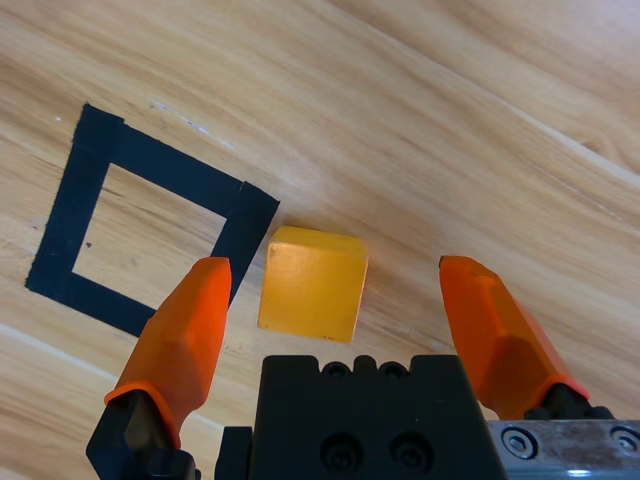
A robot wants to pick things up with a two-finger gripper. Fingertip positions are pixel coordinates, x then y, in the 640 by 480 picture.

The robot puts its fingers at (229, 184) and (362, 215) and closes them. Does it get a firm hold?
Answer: No

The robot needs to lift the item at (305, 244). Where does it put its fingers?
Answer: [[249, 260], [378, 283]]

